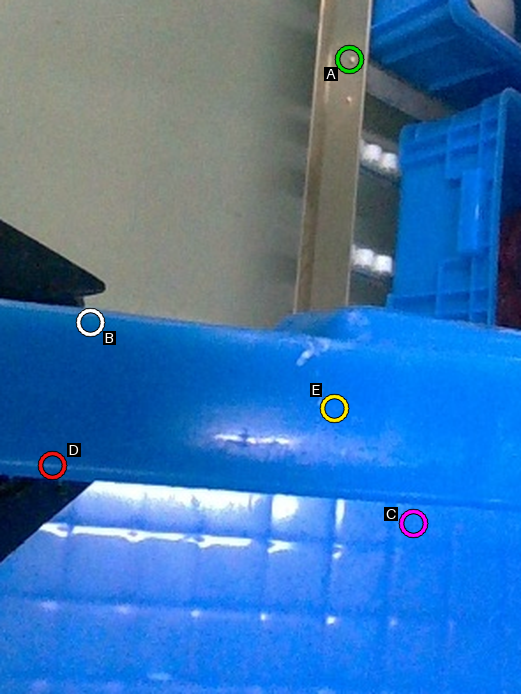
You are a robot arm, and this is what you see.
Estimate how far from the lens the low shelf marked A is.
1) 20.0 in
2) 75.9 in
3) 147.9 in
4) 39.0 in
4
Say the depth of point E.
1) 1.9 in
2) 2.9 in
2
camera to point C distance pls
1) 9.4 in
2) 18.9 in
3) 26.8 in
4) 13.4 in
1
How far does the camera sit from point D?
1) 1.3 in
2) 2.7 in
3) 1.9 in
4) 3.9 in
2
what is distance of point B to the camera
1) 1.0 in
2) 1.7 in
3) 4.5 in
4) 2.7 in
4
